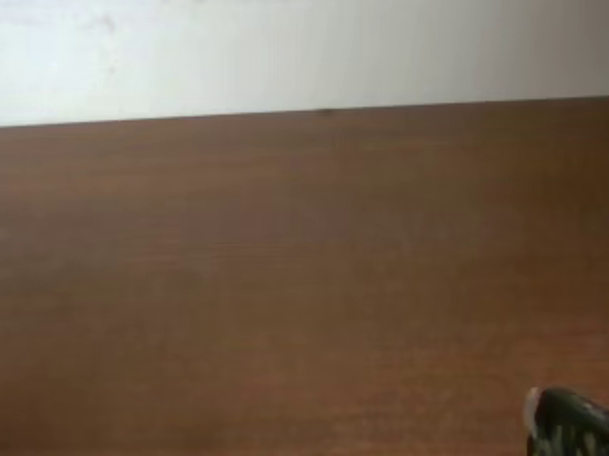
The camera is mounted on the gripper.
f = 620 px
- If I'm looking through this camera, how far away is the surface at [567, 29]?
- 618 millimeters
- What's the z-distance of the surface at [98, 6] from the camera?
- 540 millimeters
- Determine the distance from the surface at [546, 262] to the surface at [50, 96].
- 459 millimeters
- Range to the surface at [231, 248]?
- 425 millimeters
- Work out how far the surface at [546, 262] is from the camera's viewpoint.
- 424 millimeters
